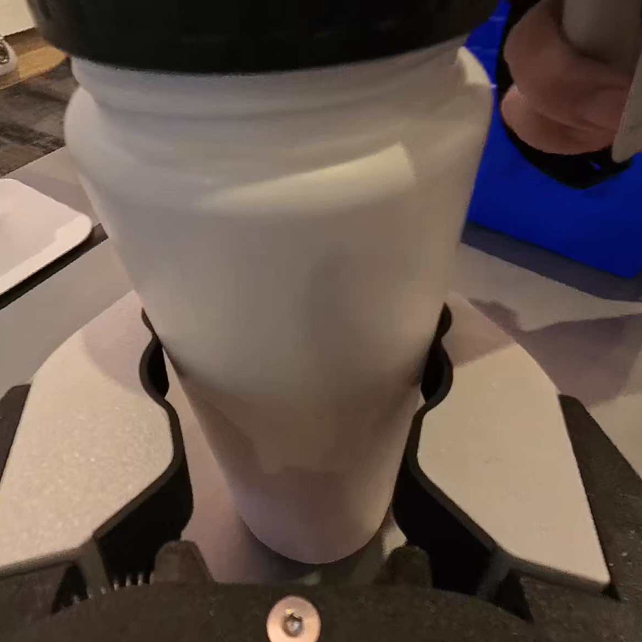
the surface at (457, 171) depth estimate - 6.5 cm
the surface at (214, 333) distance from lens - 7.7 cm
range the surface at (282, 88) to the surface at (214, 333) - 4.2 cm
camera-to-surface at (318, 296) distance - 6.8 cm
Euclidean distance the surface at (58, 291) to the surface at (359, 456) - 28.3 cm
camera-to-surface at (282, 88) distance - 5.0 cm
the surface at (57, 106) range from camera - 234.0 cm
